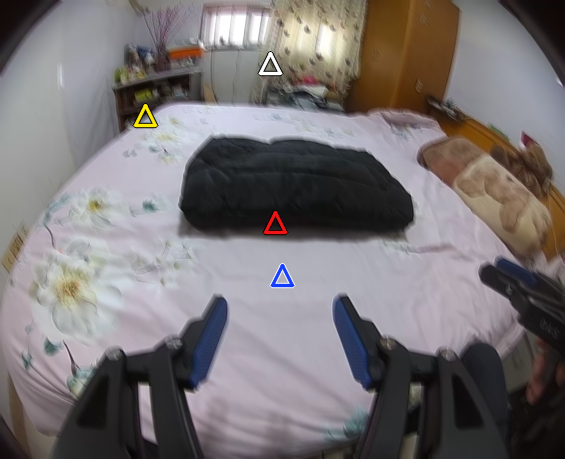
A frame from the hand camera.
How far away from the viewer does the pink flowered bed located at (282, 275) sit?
approx. 32.6 centimetres

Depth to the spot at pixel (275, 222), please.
approx. 37.2 centimetres

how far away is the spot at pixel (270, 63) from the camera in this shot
approx. 138.2 centimetres

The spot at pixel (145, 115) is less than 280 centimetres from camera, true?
yes

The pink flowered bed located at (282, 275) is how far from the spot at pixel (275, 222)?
approx. 9.7 centimetres

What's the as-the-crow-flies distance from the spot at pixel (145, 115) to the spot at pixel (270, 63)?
approx. 113.4 centimetres

